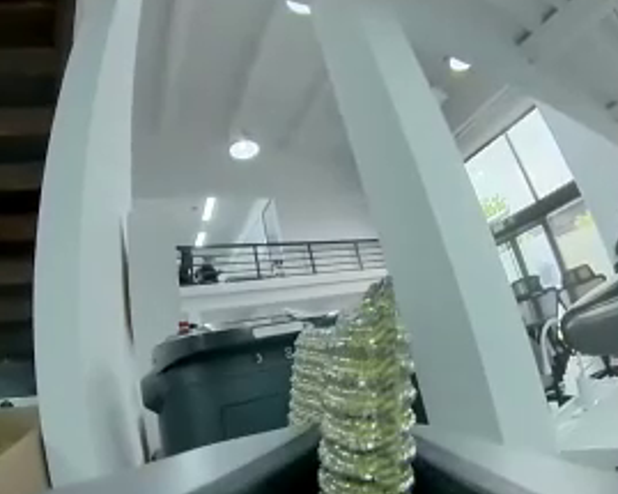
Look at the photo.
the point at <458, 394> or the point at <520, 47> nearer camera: point at <458, 394>
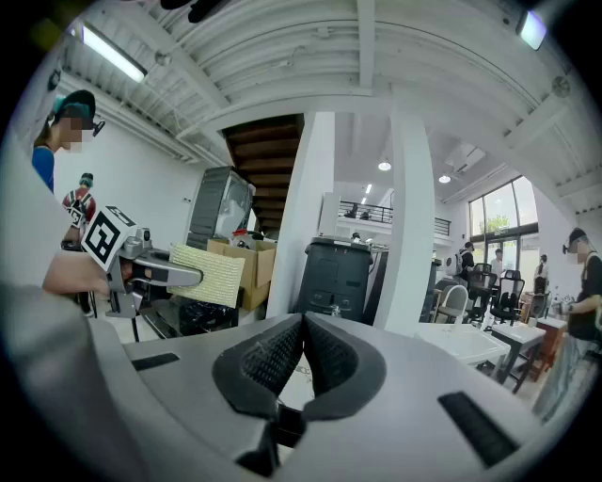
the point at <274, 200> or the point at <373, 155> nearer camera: point at <274, 200>
